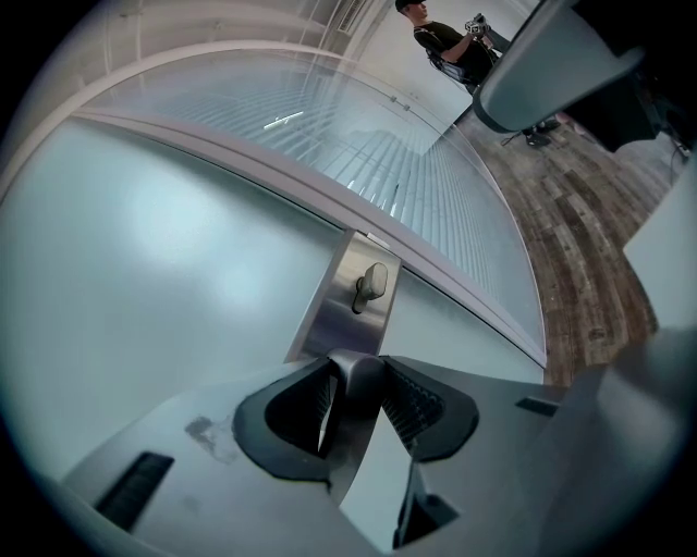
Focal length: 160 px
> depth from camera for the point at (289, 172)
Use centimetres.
16.5 centimetres
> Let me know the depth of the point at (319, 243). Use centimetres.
17.7 centimetres
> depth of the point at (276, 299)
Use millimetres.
141 millimetres
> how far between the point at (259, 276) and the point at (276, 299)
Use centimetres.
2.6 centimetres
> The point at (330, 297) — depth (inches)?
4.8 inches
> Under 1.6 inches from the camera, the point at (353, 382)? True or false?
false
